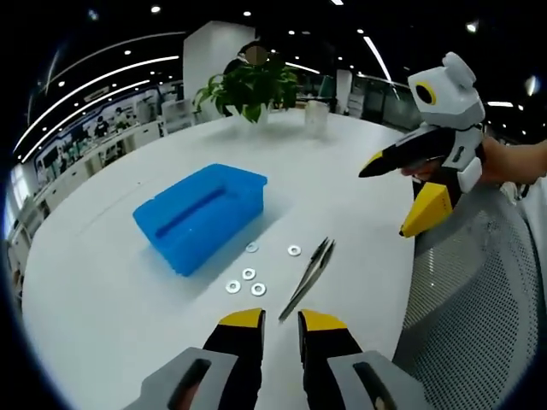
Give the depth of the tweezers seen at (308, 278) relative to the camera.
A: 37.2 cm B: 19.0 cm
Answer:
B
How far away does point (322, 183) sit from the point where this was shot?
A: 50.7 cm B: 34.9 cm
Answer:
B
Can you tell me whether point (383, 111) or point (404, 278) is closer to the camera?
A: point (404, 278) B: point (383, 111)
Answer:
A
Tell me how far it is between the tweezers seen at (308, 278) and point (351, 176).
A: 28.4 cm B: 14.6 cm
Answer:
A
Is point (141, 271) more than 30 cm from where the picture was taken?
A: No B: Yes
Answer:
A
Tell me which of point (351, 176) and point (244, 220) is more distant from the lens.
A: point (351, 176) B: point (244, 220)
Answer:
A
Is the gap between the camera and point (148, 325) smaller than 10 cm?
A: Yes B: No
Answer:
B
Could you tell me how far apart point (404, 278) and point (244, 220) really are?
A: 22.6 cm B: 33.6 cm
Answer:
A
